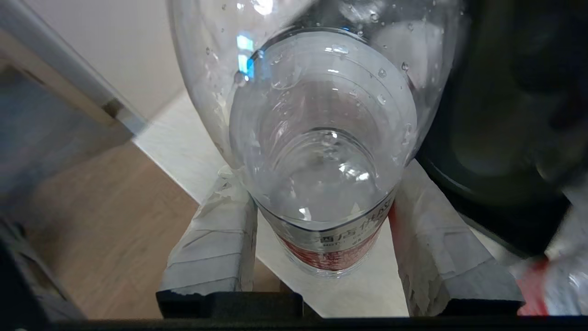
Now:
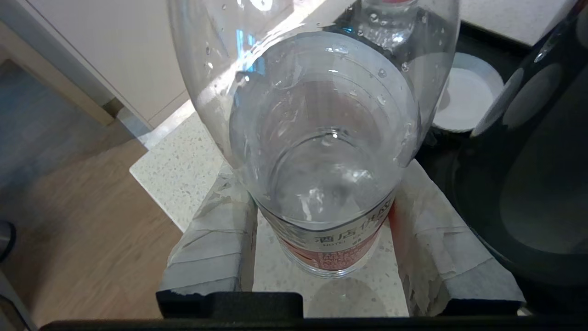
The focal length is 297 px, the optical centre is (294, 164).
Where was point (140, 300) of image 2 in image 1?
[148, 289]
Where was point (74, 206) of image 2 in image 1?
[80, 204]
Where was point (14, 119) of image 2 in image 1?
[17, 125]
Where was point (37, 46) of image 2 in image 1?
[37, 50]
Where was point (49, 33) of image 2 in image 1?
[49, 36]
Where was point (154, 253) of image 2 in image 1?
[159, 246]
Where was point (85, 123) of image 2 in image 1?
[86, 125]
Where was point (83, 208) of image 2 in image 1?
[88, 206]
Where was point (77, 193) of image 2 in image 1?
[82, 192]
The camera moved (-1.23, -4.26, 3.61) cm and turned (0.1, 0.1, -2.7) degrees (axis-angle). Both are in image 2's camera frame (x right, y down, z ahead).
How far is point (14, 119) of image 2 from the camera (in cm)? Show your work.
Match in image 1: (17, 125)
Lens distortion: small
Without the rotation = (17, 125) rotated by (-0.1, -0.1, 2.7) degrees = (18, 112)
Shift in y = 112 − 119 = -7 px, too small to triangulate
Depth ≈ 160.5 cm
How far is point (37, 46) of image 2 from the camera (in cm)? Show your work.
Match in image 1: (37, 50)
Lens distortion: small
Without the rotation = (37, 50) rotated by (-0.1, -0.1, 2.7) degrees = (42, 38)
Shift in y = 38 − 46 = -8 px, too small to triangulate
Depth ≈ 111.2 cm
